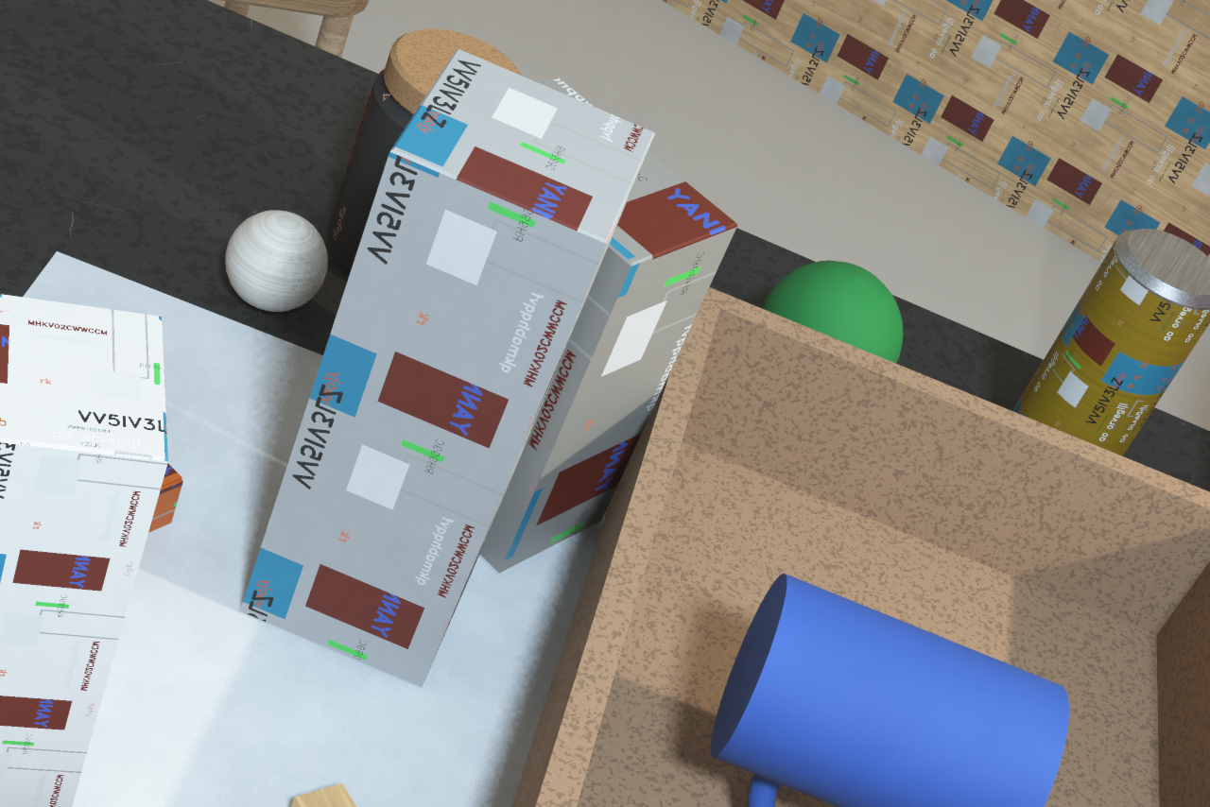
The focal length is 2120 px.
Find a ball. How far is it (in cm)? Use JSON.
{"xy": [276, 261], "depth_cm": 87.2}
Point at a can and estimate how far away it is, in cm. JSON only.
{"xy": [1123, 340], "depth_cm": 91.5}
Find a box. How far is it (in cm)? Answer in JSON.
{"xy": [440, 360], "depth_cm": 68.2}
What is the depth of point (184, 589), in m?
0.767
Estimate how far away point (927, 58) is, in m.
3.097
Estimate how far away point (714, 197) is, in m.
2.882
